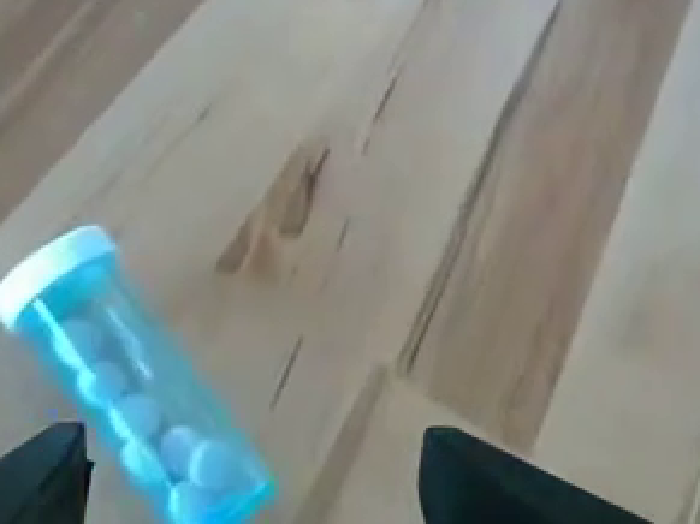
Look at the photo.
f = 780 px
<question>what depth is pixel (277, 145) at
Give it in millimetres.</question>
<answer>around 204 mm</answer>
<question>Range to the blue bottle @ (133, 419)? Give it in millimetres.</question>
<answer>around 145 mm</answer>
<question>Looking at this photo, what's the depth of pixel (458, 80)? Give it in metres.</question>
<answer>around 0.245 m</answer>
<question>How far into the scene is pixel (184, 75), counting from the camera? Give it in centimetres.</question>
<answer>around 20.2 cm</answer>
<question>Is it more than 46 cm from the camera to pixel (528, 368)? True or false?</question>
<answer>false</answer>
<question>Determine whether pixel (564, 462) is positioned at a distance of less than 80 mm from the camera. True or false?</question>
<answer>false</answer>
